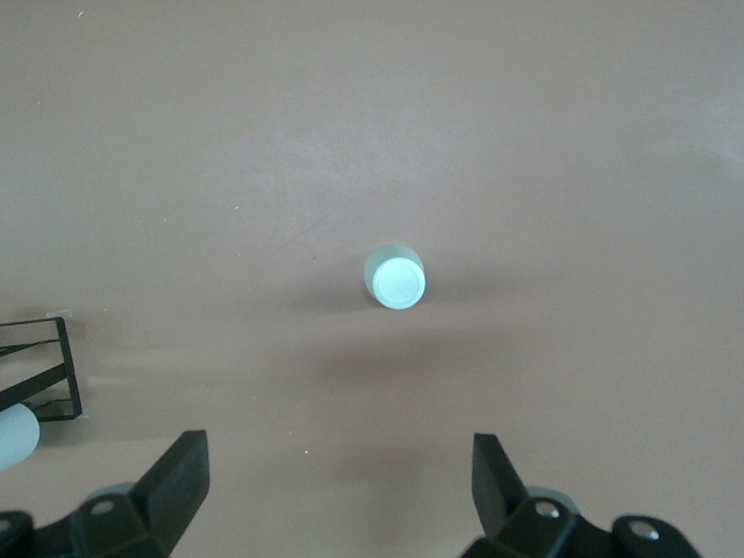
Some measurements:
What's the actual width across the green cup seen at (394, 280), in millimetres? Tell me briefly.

The width of the green cup seen at (394, 280) is 64 millimetres.

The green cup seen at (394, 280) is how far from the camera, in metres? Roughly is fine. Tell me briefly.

The green cup seen at (394, 280) appears at a camera distance of 0.48 metres.

